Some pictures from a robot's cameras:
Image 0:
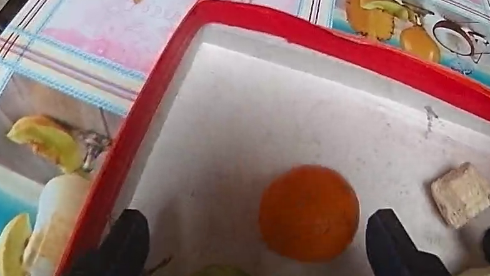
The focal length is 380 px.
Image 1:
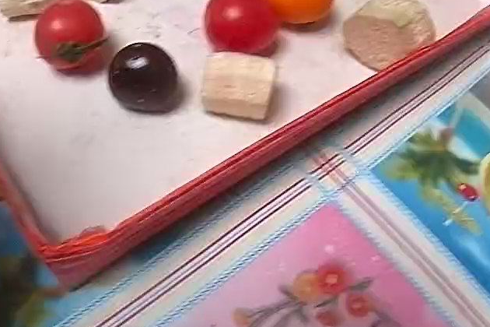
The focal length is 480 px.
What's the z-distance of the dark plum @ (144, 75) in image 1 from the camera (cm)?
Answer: 16.7 cm
